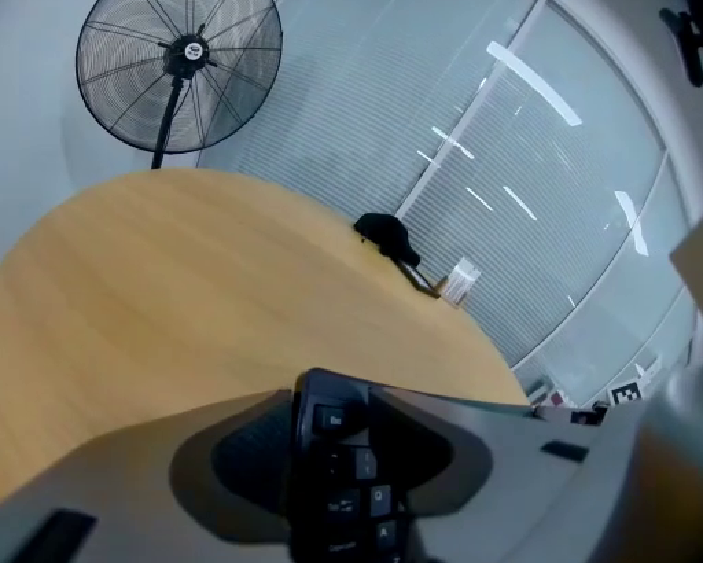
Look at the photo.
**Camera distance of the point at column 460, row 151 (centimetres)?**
71.0 cm.

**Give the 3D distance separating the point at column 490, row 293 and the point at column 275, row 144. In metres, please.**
About 1.187 m, straight-line.

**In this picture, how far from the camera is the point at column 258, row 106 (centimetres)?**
It's roughly 65.8 cm from the lens.

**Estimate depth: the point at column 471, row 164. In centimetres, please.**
Its depth is about 72.2 cm.

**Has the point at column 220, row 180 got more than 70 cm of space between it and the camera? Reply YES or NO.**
NO

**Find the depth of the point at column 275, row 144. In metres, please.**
Roughly 0.787 m.

